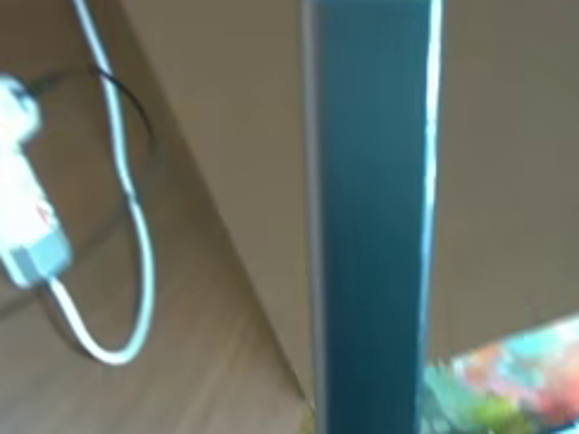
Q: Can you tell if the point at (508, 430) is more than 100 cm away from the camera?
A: yes
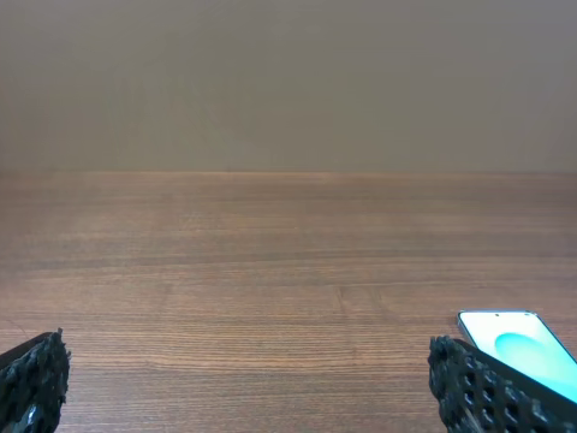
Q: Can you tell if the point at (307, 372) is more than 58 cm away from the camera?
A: no
